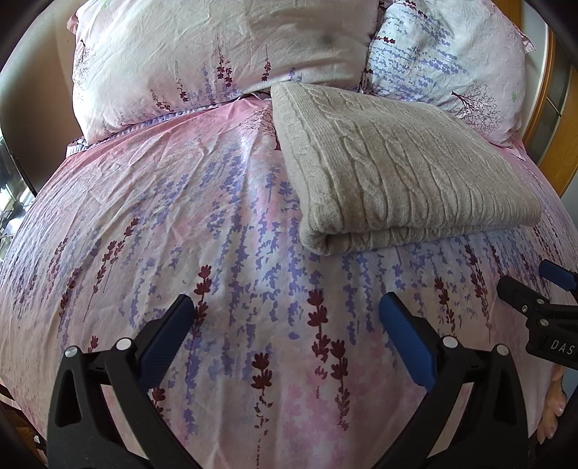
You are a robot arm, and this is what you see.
### Which is farther from the spot the photo was taken from, pixel 254,394 or pixel 101,236?
Pixel 101,236.

### If I drew a straight line from pixel 383,101 to the pink floral-print bed cover at pixel 181,224, how long would it be? Roughly is fine.
21 centimeters.

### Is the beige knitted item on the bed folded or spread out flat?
Folded

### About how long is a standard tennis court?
A standard tennis court is about 23.77 metres (78 feet) long.

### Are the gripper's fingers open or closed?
Open

### what depth is pixel 327,194 at
Roughly is fine.
10 centimeters.

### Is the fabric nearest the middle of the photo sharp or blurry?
It looks sharp, with its texture and print easy to see.

